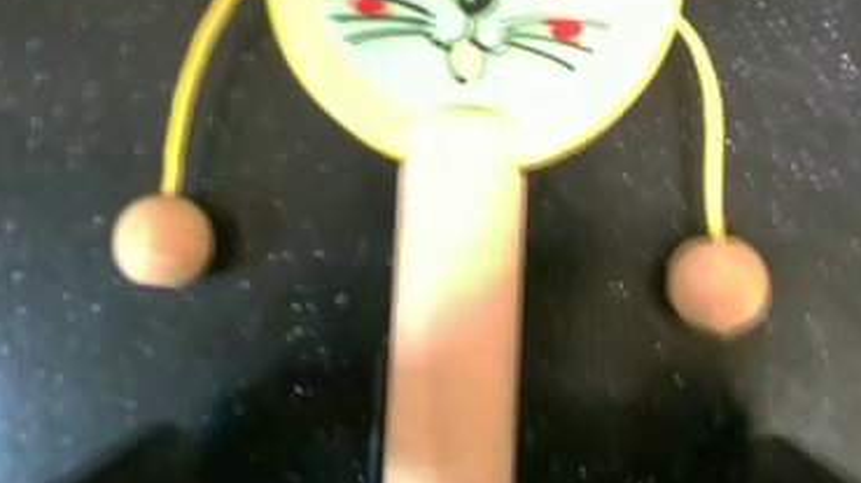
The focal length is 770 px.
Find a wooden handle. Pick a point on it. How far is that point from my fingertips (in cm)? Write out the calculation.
Where the fingertips would meet: pixel (471, 442), depth: about 9.9 cm
Wooden handle: pixel (460, 215), depth: about 8.8 cm
Ahead = object depth - fingertip depth = 8.8 - 9.9 = -1.1 cm
Right of the fingertips: about -0.1 cm
Down from the fingertips: about -3.0 cm
Total distance = sqrt(ahead^2 + right^2 + down^2) = sqrt((-1.1)^2 + (-0.1)^2 + (-3.0)^2) = 3.2 cm
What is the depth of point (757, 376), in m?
0.099
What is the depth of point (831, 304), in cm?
9.9
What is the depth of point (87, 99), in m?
0.101
